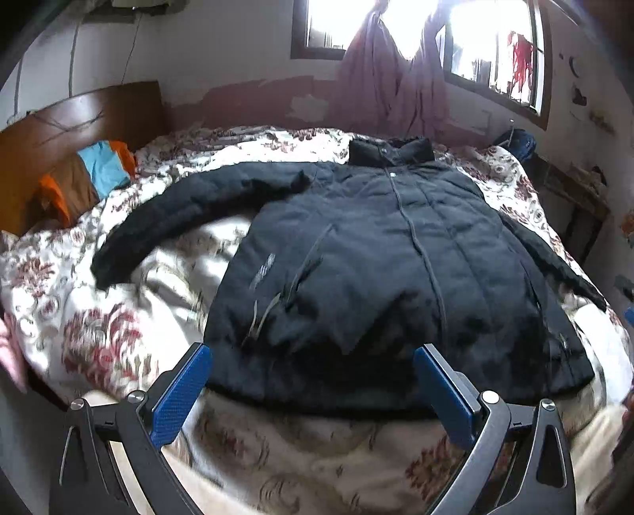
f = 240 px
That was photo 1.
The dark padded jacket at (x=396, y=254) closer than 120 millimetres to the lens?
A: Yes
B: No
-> B
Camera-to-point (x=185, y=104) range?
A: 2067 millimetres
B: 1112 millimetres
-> B
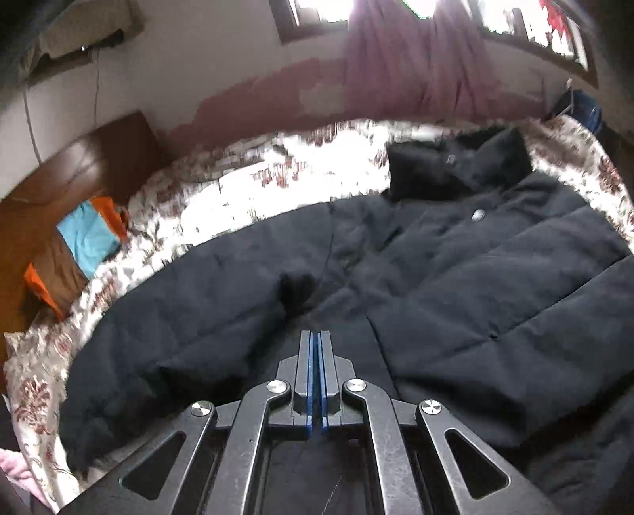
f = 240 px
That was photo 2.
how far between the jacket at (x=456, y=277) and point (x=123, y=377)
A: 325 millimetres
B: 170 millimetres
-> A
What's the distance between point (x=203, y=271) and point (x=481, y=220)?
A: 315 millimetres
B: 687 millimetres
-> A
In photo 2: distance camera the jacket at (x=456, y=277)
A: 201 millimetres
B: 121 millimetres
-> A
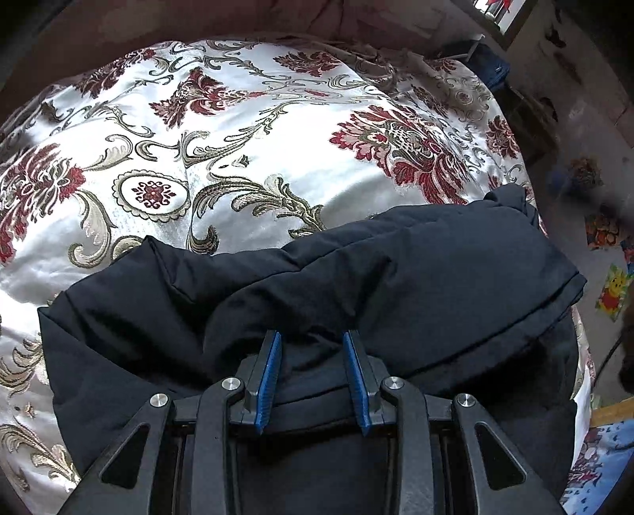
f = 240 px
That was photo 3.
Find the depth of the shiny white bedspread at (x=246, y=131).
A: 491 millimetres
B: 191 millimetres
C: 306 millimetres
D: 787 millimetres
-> B
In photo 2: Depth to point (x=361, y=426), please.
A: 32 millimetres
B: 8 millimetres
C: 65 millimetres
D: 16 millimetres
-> C
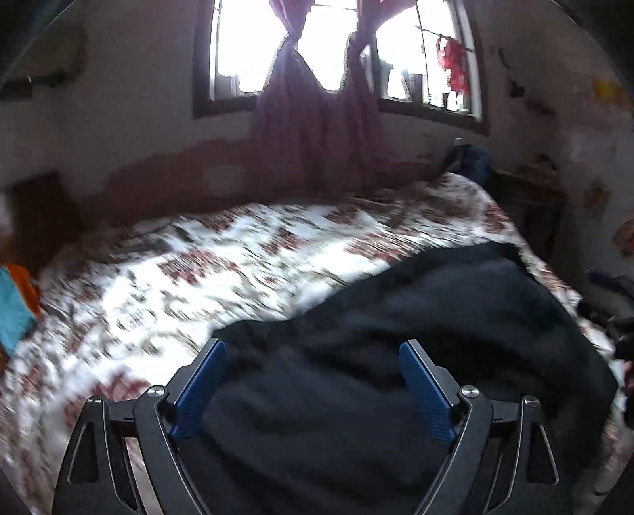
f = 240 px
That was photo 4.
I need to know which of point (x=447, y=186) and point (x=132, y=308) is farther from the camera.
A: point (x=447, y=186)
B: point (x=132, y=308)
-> A
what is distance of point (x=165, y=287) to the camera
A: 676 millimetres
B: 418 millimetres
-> B
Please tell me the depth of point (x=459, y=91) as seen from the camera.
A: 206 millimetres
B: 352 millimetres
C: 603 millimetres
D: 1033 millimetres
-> D
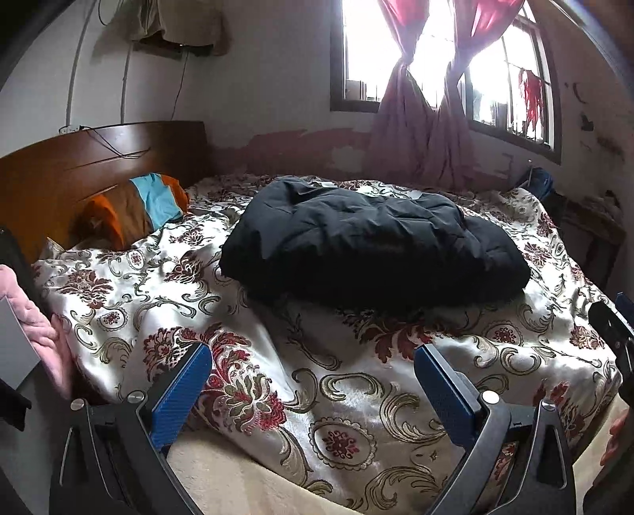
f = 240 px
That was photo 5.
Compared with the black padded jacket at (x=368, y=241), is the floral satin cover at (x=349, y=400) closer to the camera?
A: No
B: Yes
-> B
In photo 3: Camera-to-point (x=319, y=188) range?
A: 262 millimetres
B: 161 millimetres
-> B
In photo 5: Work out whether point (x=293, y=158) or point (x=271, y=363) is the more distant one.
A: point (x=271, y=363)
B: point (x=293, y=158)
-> B
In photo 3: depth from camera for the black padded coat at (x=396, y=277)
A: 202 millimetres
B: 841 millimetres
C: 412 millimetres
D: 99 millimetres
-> D
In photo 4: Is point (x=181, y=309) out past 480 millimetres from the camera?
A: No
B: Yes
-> A
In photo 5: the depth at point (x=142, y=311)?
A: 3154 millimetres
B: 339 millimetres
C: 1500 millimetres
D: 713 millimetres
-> B
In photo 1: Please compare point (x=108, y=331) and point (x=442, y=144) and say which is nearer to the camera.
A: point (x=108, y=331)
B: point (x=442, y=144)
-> A
